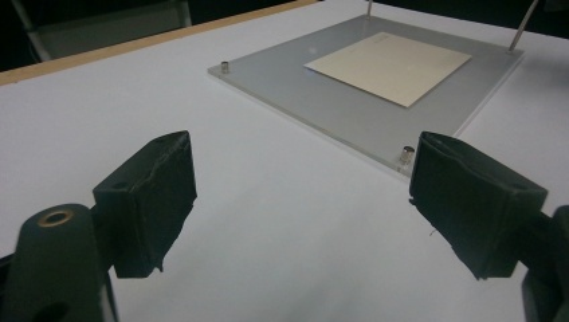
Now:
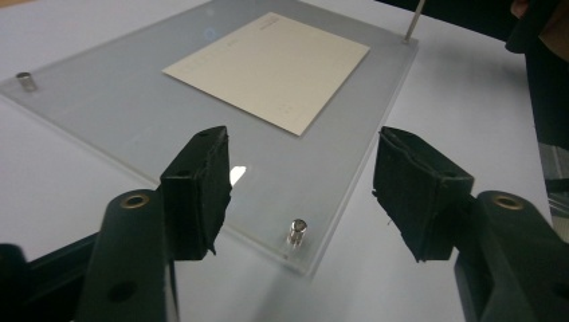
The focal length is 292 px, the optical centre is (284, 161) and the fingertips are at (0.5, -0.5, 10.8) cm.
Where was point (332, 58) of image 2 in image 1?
[434, 62]
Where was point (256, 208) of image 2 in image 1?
[376, 142]
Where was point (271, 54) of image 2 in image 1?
[383, 58]
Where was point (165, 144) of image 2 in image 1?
[309, 104]
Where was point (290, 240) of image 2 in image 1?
[401, 162]
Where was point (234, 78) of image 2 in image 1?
[354, 71]
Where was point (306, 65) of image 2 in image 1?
[412, 65]
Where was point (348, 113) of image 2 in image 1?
[448, 98]
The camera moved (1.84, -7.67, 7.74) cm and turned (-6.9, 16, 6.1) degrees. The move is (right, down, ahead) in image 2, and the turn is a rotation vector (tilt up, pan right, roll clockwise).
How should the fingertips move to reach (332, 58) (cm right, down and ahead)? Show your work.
Match in image 1: (434, 62)
Lens distortion: small
Corrected for the turn = (434, 62) rotated by (6.9, -16, -6.1) degrees = (334, 21)
Disparity in y = 21 - 58 = -37 px
Pixels from centre = 21 - 161 = -140 px
Depth = (focal length * move down - pixels from centre * move ahead) / disparity = (292 * (-7.67) - (-140) * 7.74) / (-37) = (-2239.64 - (-1083.6)) / (-37) = -1156.04 / (-37) = 31.2 cm
Right of the camera = (x - centre x) * depth / focal length = (332 - 284) * 31.2 / 292 = 5.1 cm
Down from the camera = (y - centre y) * depth / focal length = (58 - 161) * 31.2 / 292 = -11.0 cm
Offset = (right, down, depth) - fingertips = (5.1, -11.0, 31.2) - (0.5, -0.5, 10.8) = (4.6, -10.5, 20.4) cm
Between the fingers? no
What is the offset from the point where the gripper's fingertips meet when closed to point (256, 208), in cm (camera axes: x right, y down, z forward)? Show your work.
Match in image 1: (376, 142)
Lens distortion: small
Corrected for the turn = (376, 142) rotated by (6.9, -16, -6.1) degrees = (288, 103)
Disparity in y = 103 - 208 = -105 px
Pixels from centre = 103 - 161 = -58 px
Depth = (focal length * move down - pixels from centre * move ahead) / disparity = (292 * (-7.67) - (-58) * 7.74) / (-105) = (-2239.64 - (-448.92)) / (-105) = -1790.72 / (-105) = 17.1 cm
Right of the camera = (x - centre x) * depth / focal length = (256 - 284) * 17.1 / 292 = -1.6 cm
Down from the camera = (y - centre y) * depth / focal length = (208 - 161) * 17.1 / 292 = 2.8 cm
Offset = (right, down, depth) - fingertips = (-1.6, 2.8, 17.1) - (0.5, -0.5, 10.8) = (-2.1, 3.3, 6.3) cm
Between the fingers? no
